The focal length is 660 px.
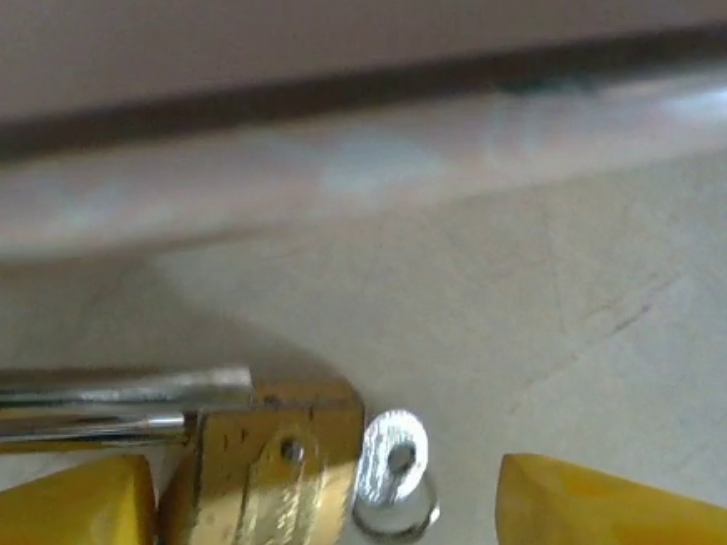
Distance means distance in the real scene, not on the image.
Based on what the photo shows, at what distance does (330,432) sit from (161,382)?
0.076 ft

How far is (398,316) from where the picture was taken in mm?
111

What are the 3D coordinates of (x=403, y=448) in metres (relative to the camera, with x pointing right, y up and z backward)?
(0.007, -0.029, -0.111)

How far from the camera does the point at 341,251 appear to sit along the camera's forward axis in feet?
0.356

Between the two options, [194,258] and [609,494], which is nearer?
[609,494]

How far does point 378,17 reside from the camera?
0.356 feet

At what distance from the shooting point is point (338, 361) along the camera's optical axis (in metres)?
0.109

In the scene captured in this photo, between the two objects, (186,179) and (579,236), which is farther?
(579,236)

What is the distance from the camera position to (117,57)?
0.330ft

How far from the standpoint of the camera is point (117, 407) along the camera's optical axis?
0.262ft

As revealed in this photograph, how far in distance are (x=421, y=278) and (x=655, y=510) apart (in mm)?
49

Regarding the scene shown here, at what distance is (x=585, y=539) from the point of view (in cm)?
6.9

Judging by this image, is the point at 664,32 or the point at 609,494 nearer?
the point at 609,494

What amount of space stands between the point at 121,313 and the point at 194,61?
1.66 inches

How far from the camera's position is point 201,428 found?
8.4cm

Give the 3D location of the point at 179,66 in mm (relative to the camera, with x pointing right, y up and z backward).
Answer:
(-30, 33, -103)

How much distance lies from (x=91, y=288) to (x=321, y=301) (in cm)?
3.7
